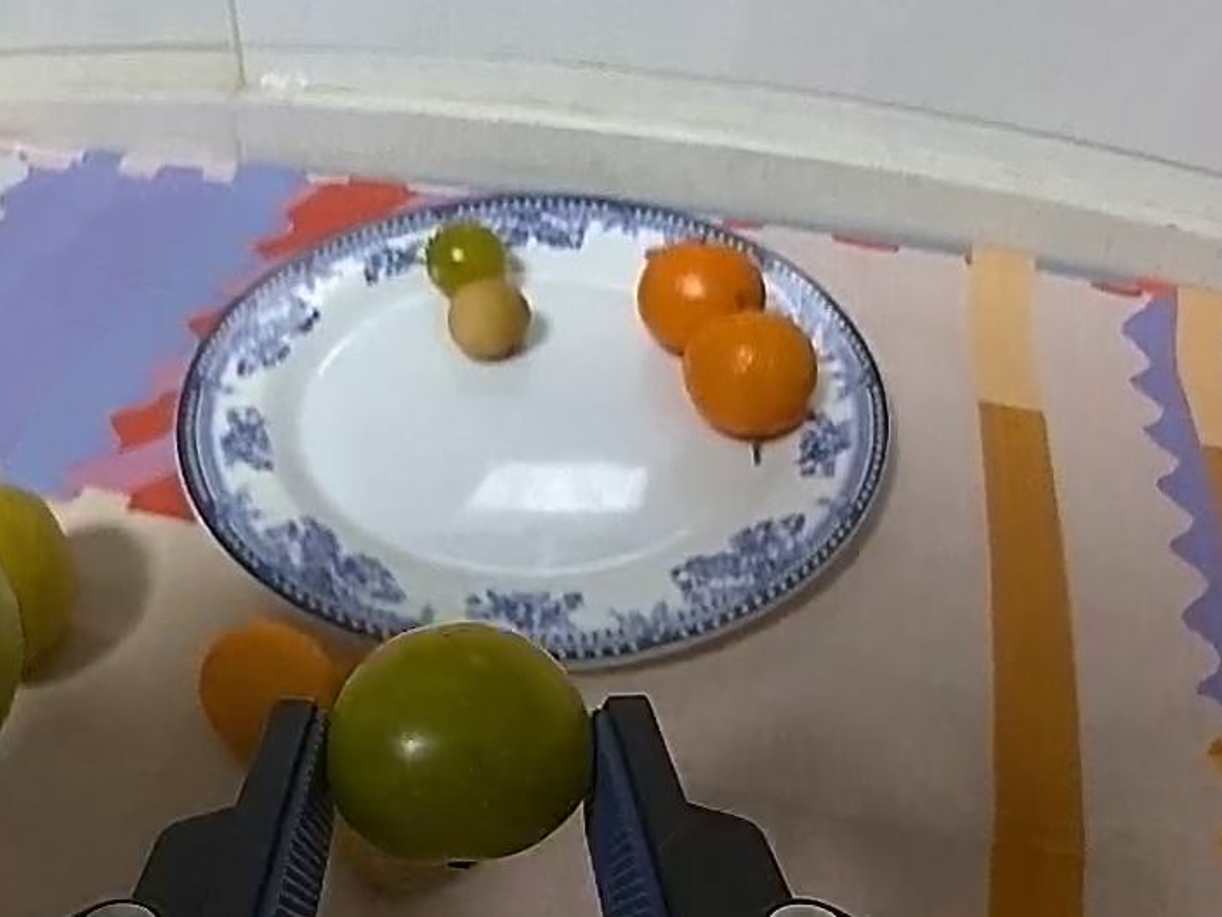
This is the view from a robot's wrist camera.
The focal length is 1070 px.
Input: Could you tell me whether the big green fruit @ column 457, row 737 would fit into a gap 1 cm wide?
Output: No
Input: Report the depth value at the plate. Reply in plain English.
Output: Roughly 30.7 cm from the viewpoint.
Input: How far is the big green fruit @ column 457, row 737 located from the plate @ column 552, row 494? Reply in plain English.
Output: About 20.5 cm, straight-line.
